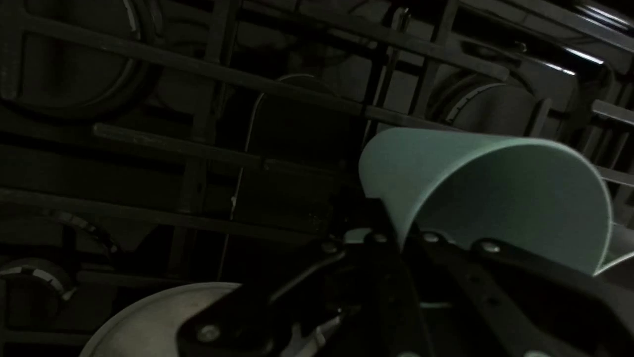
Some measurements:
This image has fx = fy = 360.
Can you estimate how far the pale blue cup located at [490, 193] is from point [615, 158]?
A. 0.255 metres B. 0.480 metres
A
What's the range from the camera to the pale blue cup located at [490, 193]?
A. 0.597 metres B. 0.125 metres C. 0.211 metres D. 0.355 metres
C
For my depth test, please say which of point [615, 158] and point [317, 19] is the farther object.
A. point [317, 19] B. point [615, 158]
B
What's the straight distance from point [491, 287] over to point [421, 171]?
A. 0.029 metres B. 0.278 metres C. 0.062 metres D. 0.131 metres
C
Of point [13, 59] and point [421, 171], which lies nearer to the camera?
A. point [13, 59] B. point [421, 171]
B
